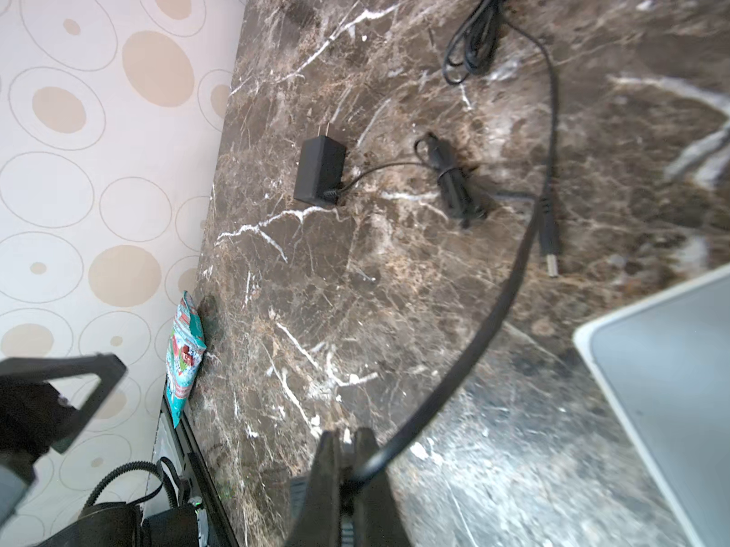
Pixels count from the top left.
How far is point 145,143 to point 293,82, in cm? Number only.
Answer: 33.0
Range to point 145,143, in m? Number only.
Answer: 0.503
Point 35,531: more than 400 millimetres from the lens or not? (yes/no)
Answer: Yes.
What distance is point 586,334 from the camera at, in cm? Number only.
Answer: 11.7
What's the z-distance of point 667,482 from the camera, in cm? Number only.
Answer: 9.8
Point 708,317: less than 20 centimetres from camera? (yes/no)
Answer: Yes.
